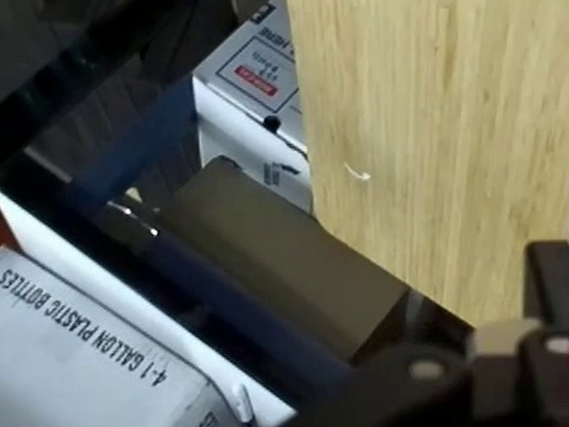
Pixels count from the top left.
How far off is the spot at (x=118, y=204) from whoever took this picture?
approx. 1030 mm
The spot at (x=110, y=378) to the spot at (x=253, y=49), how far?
approx. 371 mm
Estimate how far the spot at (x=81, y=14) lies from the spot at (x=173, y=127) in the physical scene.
approx. 598 mm
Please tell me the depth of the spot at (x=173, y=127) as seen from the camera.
approx. 1093 mm
